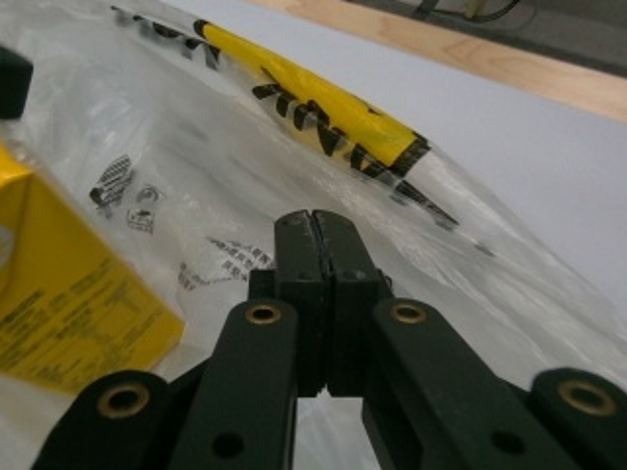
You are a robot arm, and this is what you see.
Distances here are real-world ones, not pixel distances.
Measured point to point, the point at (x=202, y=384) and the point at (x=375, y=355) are 3 centimeters apart.
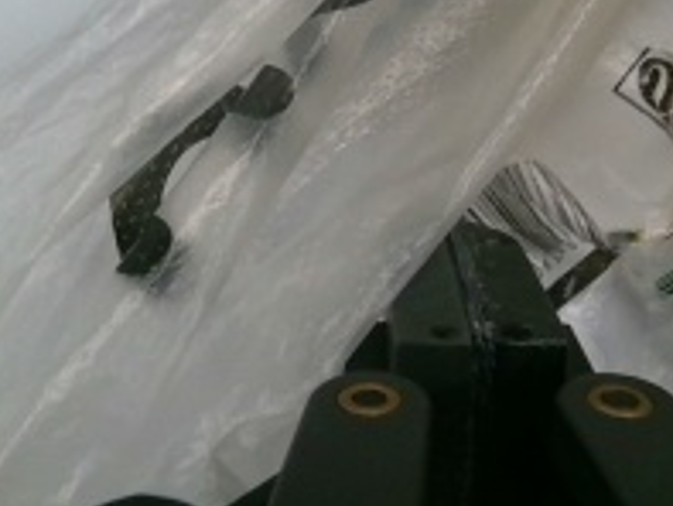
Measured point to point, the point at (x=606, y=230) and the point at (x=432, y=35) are 5 centimeters apart.
